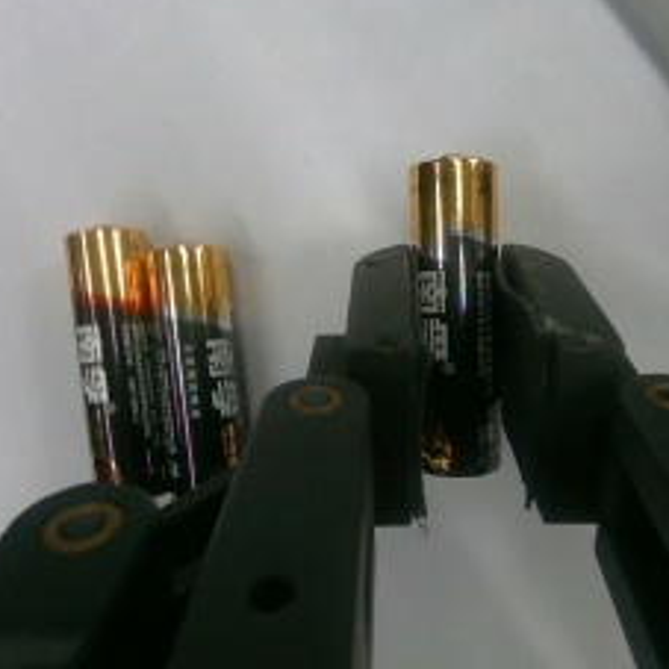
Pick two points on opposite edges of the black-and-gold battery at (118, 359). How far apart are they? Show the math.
Actual span ≈ 1.2 cm
Endpoints: (81, 363), (154, 357)
Apparent span = √((154 − 81)² + (363 − 357)²) = 73 px
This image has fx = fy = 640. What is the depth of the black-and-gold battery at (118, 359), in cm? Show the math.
Distance = focal length × actual span ÷ apparent span = 640 × 1.2 ÷ 73 = 10.5 cm
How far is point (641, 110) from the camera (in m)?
0.119
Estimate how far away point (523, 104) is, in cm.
12.1
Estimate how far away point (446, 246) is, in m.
0.091
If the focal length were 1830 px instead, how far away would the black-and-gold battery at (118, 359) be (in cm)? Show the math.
Distance = focal length × actual span ÷ apparent span = 1830 × 1.2 ÷ 73 = 30.1 cm
